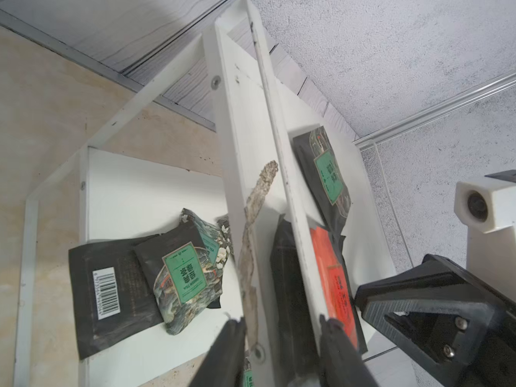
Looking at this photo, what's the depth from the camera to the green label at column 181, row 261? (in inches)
10.4in

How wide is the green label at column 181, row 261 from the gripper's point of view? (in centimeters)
3.2cm

